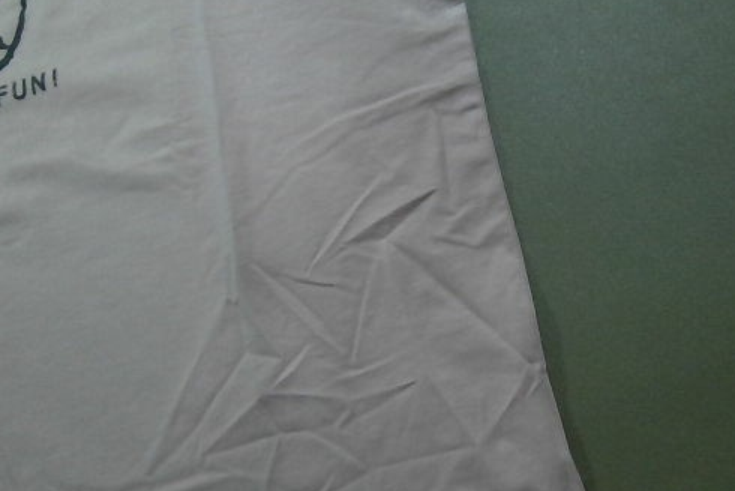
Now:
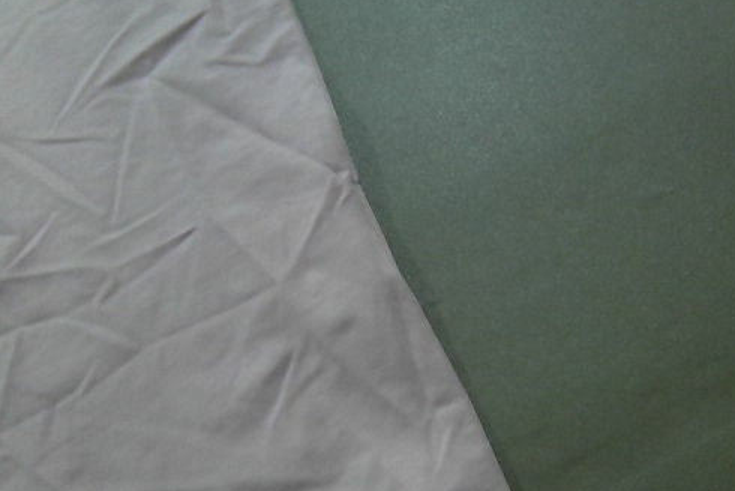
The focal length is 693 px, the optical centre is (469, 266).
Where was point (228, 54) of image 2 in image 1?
[451, 233]
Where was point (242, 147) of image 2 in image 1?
[456, 319]
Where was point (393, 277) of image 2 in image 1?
[566, 460]
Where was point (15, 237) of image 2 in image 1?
[279, 360]
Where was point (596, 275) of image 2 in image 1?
[725, 489]
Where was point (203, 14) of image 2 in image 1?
[433, 191]
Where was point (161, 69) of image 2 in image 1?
[396, 235]
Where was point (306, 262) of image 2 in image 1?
[498, 428]
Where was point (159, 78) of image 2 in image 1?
[395, 244]
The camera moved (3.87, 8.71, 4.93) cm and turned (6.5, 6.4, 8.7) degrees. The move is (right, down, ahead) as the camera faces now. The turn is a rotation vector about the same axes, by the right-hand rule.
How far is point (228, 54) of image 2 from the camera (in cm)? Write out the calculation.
In image 1: (451, 233)
Lens distortion: small
Without the rotation = (451, 233) rotated by (-6.5, -6.4, -8.7) degrees = (374, 321)
Parallax in y = 321 - 54 = 267 px
Pixels from centre = 321 - 266 = 55 px
Depth = (focal length * move down - pixels from centre * move ahead) / parallax = (693 * 8.71 - 55 * 4.93) / 267 = (6036.03 - 271.15) / 267 = 5764.88 / 267 = 21.6 cm
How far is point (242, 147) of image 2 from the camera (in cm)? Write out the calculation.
In image 1: (456, 319)
Lens distortion: small
Without the rotation = (456, 319) rotated by (-6.5, -6.4, -8.7) degrees = (392, 407)
Parallax in y = 407 - 147 = 260 px
Pixels from centre = 407 - 266 = 141 px
Depth = (focal length * move down - pixels from centre * move ahead) / parallax = (693 * 8.71 - 141 * 4.93) / 260 = (6036.03 - 695.13) / 260 = 5340.9 / 260 = 20.5 cm
